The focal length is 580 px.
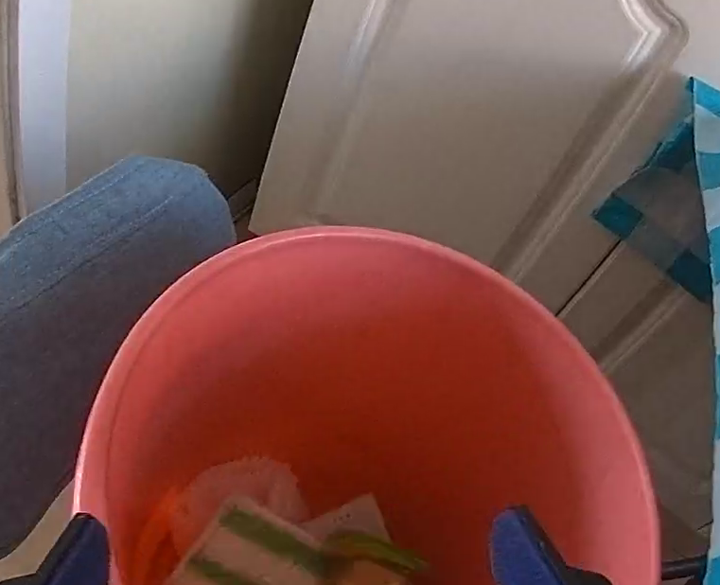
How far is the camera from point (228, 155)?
80.5 cm

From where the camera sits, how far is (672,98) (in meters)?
0.462

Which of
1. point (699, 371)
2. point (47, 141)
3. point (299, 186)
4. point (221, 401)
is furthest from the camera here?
point (299, 186)

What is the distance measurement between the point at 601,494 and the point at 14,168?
474 mm

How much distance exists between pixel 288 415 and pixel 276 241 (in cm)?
12.3

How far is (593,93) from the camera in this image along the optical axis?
498 millimetres

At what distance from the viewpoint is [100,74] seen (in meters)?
0.473

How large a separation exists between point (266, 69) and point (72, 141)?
331mm

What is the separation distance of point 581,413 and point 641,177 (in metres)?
0.360

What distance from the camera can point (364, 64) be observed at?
0.589 metres

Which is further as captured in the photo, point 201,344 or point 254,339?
point 254,339

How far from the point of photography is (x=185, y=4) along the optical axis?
519 millimetres

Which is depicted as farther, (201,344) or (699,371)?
(699,371)

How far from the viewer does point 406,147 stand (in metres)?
0.628

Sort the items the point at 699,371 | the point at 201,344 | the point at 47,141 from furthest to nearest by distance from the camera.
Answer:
the point at 699,371
the point at 47,141
the point at 201,344

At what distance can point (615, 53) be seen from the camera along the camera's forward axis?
46.4 cm

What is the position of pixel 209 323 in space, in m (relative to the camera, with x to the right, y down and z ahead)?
(-0.057, 0.011, 0.214)

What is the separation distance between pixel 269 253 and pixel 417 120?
0.430 m

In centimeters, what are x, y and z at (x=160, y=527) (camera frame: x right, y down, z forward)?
(-11.1, 13.1, 29.2)

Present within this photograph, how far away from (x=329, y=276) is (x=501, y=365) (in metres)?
0.089

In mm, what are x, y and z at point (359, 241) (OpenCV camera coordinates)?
(0, -21, 238)

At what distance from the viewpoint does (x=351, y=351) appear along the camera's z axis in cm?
27.6

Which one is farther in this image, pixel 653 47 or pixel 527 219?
pixel 527 219
